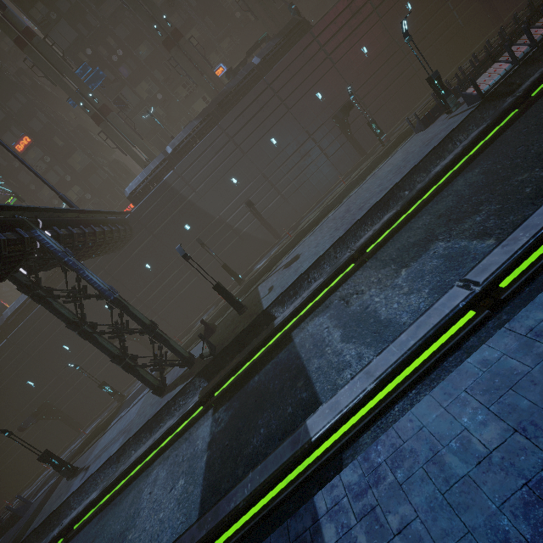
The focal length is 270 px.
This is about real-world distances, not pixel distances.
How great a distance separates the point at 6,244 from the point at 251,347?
462 inches

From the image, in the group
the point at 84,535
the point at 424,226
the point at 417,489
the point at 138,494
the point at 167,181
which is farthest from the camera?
the point at 167,181

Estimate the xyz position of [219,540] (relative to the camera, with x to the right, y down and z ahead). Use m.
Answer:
(-1.28, 6.56, 6.64)

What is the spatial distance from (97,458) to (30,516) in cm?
745

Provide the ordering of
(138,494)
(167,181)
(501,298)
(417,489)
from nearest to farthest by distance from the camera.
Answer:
(417,489), (501,298), (138,494), (167,181)

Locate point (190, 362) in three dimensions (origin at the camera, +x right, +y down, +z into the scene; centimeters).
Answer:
(-482, 542, 1614)

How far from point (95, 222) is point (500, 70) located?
87.0 feet

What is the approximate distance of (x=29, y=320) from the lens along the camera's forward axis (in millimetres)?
27203

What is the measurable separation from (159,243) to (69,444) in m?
23.6

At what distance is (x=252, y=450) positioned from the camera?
8.59 meters

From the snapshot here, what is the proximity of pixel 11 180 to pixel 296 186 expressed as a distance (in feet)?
118

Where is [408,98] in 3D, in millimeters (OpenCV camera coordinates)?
(13903, -17518, 27547)

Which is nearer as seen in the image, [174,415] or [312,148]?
[174,415]

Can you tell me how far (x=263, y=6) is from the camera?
28609mm

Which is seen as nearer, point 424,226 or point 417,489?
point 417,489

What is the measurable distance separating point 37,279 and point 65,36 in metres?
33.6

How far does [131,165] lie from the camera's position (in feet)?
182

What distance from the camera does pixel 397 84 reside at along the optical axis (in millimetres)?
26953

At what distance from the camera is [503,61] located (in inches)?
551

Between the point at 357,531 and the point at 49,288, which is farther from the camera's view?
the point at 49,288

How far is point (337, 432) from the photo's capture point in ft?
21.2

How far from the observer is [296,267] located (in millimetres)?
15859

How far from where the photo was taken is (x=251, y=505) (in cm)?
659
